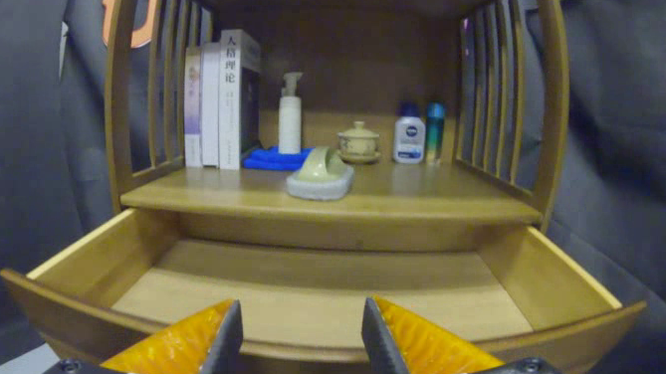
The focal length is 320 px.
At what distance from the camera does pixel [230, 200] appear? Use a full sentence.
Relative to the camera, pixel [230, 200] sits at a depth of 35.0 centimeters.
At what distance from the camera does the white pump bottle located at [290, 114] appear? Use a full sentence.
Relative to the camera, the white pump bottle located at [290, 114] sits at a depth of 59.0 centimeters.
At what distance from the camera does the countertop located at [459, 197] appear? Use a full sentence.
Relative to the camera, the countertop located at [459, 197] sits at a depth of 39.5 centimeters.
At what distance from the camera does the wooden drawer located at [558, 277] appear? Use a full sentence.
Relative to the camera, the wooden drawer located at [558, 277] sits at a depth of 25.5 centimeters.
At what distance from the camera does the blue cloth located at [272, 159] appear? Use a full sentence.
Relative to the camera, the blue cloth located at [272, 159] sits at a depth of 51.9 centimeters.
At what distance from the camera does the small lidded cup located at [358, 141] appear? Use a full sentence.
Relative to the camera, the small lidded cup located at [358, 141] sits at a depth of 57.5 centimeters.
